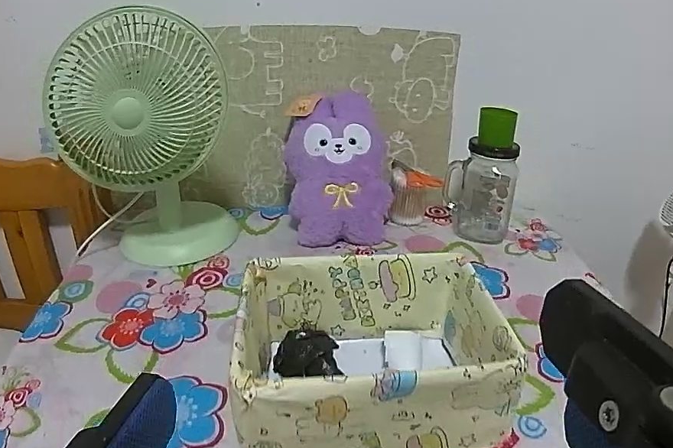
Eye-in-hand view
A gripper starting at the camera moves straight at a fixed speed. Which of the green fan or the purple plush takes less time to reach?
The green fan
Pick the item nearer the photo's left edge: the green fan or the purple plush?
The green fan
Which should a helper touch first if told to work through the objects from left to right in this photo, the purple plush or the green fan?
The green fan
